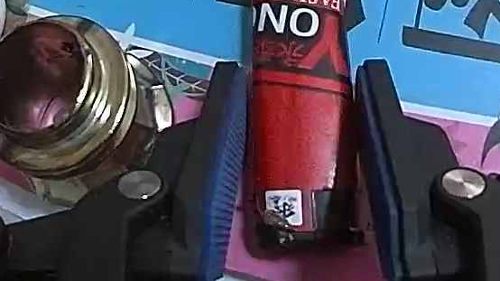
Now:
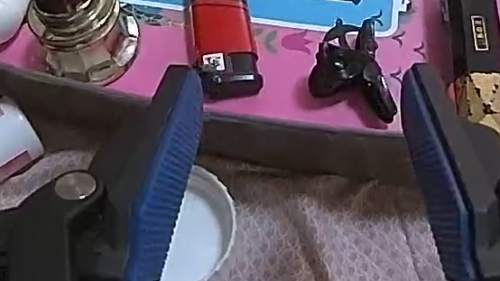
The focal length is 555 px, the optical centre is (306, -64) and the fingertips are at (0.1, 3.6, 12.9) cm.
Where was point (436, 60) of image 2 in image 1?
out of view
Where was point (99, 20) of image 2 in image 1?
[97, 119]
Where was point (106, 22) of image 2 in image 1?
[109, 118]
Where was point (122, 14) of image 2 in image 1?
[141, 87]
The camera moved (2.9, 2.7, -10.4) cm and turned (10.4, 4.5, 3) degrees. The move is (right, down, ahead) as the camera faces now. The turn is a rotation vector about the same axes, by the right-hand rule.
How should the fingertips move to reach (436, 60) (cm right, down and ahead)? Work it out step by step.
Same point in image 1: out of view, so can't triangulate
Depth ≈ 20.6 cm
Right of the camera ≈ 5.0 cm
Down from the camera ≈ 4.8 cm
From the fingertips = (right, down, depth) − fingertips = (5.0, 4.8, 20.6) − (0.1, 3.6, 12.9) = (4.9, 1.2, 7.7) cm
Between the fingers? no
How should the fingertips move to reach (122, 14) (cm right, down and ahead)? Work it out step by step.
Same point in image 1: (141, 87)
Lens distortion: large, but it has little effect on this depth
With the camera's turn undone = (141, 87) rotated by (-10.4, -4.5, -3) degrees = (90, 219)
Parallax in y = 219 − 14 = 205 px
Pixels from centre = 219 − (-64) = 283 px
Depth = (focal length × move down − pixels from centre × move ahead) / parallax = (555 × 2.7 − 283 × (-10.4)) / 205 = (1498.5 − (-2943.2)) / 205 = 4441.7 / 205 = 21.7 cm
Right of the camera ≈ -7.5 cm
Down from the camera ≈ 3.2 cm
From the fingertips = (right, down, depth) − fingertips = (-7.5, 3.2, 21.7) − (0.1, 3.6, 12.9) = (-7.6, -0.4, 8.8) cm
Between the fingers? no
